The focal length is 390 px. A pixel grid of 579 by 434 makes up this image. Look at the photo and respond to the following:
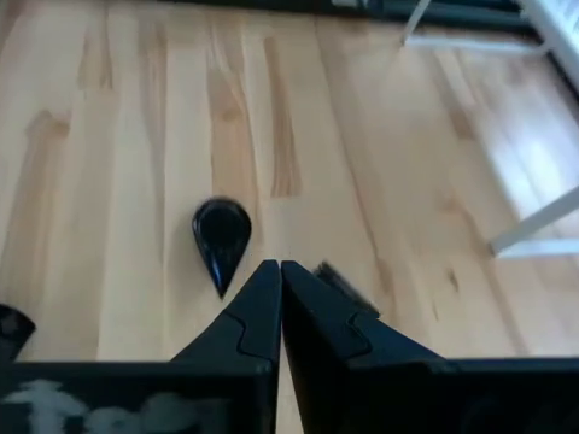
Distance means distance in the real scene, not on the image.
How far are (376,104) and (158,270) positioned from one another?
0.311m

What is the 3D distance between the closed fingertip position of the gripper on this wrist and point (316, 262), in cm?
24.0

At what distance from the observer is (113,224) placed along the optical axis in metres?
0.317

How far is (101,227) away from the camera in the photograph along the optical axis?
1.028 ft

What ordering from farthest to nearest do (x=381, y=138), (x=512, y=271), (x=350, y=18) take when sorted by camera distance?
(x=350, y=18)
(x=381, y=138)
(x=512, y=271)

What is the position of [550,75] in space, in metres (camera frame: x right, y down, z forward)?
(0.359, -0.196, 0.573)

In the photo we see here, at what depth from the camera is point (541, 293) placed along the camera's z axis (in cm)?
39.0

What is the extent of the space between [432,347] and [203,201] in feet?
0.756

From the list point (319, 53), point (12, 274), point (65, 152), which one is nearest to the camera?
point (12, 274)

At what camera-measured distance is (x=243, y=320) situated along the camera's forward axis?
2.77 inches

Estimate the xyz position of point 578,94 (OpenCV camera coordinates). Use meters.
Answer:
(0.389, -0.166, 0.565)

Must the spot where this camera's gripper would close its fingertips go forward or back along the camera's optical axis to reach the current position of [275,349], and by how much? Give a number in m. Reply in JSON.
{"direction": "back", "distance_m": 0.047}

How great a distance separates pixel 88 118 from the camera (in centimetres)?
36.0

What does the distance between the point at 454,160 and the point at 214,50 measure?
0.978ft

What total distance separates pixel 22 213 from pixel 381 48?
1.496 feet

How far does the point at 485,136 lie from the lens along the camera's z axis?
0.480 metres

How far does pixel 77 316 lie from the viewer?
0.277 m

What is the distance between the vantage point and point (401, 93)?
48.3 centimetres

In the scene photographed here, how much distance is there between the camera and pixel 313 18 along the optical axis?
1.694ft

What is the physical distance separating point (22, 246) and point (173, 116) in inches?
7.24

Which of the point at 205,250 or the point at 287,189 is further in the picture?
the point at 287,189

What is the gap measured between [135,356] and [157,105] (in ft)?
0.801

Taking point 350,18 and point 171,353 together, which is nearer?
point 171,353

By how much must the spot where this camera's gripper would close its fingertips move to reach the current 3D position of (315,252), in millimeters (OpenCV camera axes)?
(22, 14, 242)

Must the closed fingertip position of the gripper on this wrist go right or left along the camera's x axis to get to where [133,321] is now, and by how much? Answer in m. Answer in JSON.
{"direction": "left", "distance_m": 0.117}

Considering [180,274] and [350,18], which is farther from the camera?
[350,18]

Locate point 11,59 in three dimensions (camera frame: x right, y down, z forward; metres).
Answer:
(-0.284, -0.161, 0.371)
